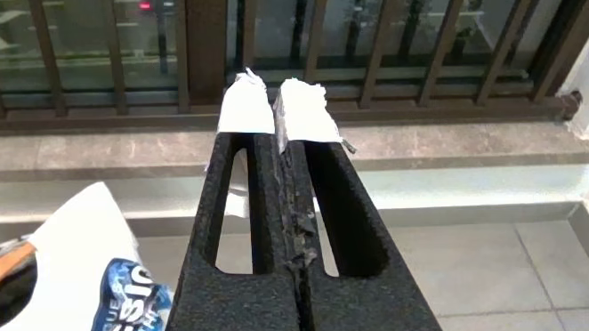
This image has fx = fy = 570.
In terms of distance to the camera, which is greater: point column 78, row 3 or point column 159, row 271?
point column 159, row 271
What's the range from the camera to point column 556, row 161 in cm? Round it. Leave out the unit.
125
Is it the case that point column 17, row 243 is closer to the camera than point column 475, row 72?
Yes
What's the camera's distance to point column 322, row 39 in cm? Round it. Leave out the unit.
111
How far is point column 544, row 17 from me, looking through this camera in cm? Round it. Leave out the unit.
117
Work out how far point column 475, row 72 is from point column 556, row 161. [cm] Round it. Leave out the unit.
24
